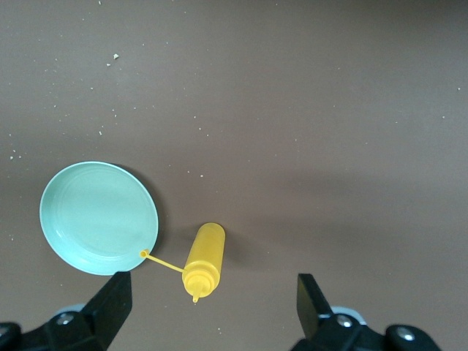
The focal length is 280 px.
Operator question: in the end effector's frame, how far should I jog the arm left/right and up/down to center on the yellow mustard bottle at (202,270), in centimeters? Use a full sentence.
The gripper should go 2.9 centimeters to the left and 7.6 centimeters down.
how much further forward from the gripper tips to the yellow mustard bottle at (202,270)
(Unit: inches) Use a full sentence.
The yellow mustard bottle at (202,270) lies ahead of the gripper tips, along the gripper axis, by 7.0 inches.
